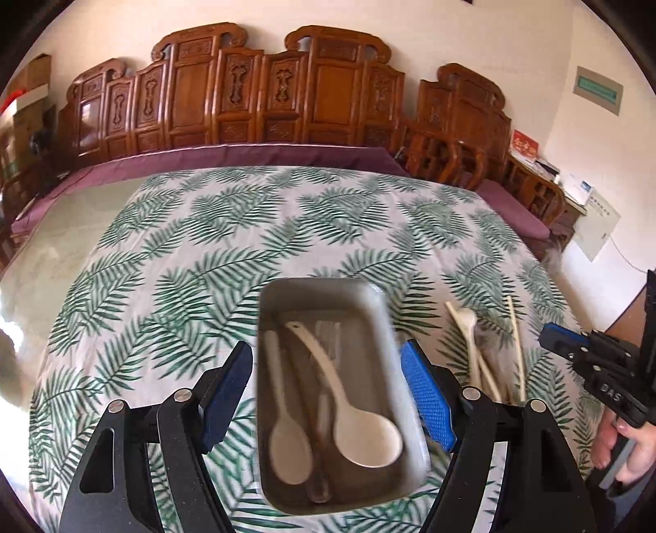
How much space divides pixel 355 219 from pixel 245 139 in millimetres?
935

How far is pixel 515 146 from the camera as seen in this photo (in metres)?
1.163

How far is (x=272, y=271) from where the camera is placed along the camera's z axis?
1.076 feet

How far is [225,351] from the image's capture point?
0.240 meters

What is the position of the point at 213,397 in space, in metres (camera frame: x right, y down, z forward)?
(-0.040, 0.041, 0.074)

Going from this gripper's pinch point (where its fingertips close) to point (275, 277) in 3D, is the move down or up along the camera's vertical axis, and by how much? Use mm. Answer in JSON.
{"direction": "up", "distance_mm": 37}

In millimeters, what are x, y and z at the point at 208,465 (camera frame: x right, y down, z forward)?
(-104, 162, 157)

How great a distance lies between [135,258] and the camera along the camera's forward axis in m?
0.306

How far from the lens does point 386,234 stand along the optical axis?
423 mm

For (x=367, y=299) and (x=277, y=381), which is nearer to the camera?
(x=277, y=381)

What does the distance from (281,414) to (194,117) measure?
1.305m

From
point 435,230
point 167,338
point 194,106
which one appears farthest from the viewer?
point 194,106

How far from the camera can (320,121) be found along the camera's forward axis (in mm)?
1042

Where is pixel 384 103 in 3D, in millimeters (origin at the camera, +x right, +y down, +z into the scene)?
(284, -882, 1019)

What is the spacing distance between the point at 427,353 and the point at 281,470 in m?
0.203

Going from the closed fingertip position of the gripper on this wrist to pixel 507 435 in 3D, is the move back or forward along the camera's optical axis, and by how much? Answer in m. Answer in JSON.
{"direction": "back", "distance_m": 0.072}

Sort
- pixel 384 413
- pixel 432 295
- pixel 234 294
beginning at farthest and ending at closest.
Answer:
pixel 432 295 > pixel 234 294 > pixel 384 413

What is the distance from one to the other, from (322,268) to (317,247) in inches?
1.74

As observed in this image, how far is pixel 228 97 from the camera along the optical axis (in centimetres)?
89.9

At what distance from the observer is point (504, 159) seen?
3.922ft

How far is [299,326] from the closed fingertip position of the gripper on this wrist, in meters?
0.138

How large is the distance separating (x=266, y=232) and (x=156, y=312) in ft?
0.672

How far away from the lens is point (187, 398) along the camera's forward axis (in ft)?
0.230

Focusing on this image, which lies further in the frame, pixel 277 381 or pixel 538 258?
pixel 538 258

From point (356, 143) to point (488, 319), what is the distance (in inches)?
43.19

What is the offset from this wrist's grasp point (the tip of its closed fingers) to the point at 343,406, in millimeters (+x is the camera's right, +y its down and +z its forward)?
(14, 78, 72)

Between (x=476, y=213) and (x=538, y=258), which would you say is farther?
(x=538, y=258)
